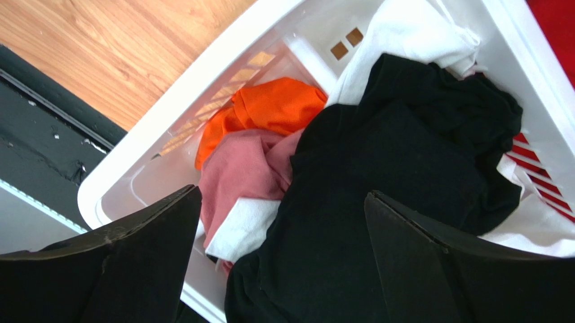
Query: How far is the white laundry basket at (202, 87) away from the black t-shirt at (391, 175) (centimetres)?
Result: ~13.8 centimetres
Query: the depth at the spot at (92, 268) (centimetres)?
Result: It's roughly 6.6 centimetres from the lens.
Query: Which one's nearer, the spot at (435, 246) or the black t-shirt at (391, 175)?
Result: Should be the spot at (435, 246).
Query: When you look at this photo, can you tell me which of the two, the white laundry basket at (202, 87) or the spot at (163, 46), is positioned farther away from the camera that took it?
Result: The spot at (163, 46) is more distant.
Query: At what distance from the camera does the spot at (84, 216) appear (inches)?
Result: I'd estimate 8.5 inches.
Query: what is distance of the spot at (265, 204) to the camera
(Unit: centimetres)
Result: Close to 22.0 centimetres.
